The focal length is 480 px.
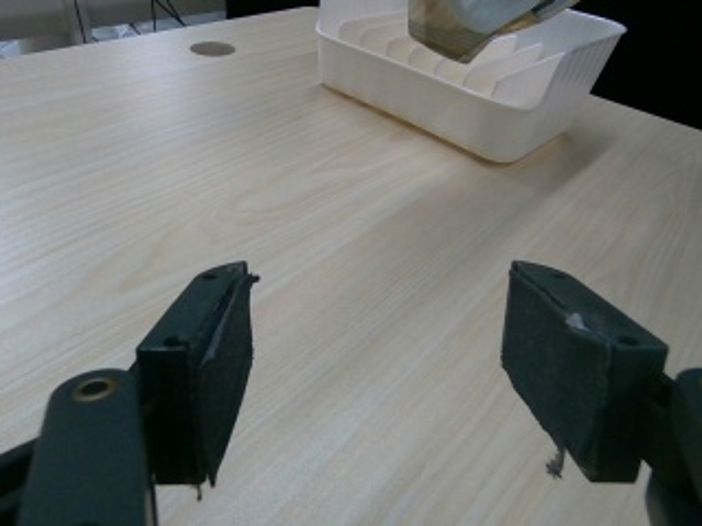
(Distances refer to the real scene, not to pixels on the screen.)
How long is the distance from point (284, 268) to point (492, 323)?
0.12 metres

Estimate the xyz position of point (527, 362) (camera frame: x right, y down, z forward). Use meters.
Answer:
(0.034, 0.019, 0.091)

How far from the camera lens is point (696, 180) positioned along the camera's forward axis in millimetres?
400

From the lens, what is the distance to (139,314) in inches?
8.92

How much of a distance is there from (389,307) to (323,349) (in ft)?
0.15

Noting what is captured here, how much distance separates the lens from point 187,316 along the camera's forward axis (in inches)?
3.05

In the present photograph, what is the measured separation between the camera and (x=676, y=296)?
11.07 inches

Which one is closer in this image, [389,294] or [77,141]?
[389,294]

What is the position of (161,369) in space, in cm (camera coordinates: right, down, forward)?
(-2.8, 1.5, 6.8)

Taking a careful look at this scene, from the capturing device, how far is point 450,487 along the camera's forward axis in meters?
0.18

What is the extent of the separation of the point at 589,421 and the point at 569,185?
1.101 ft

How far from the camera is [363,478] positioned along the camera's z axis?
18.0 centimetres

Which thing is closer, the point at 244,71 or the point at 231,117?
the point at 231,117

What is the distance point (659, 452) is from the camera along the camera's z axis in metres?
0.07

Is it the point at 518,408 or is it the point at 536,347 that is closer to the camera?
the point at 536,347

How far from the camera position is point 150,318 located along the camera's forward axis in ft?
0.74

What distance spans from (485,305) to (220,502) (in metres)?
0.16

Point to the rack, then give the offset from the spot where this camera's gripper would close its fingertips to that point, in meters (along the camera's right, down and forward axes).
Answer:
(468, 93), offset (0.079, -0.133, 0.238)
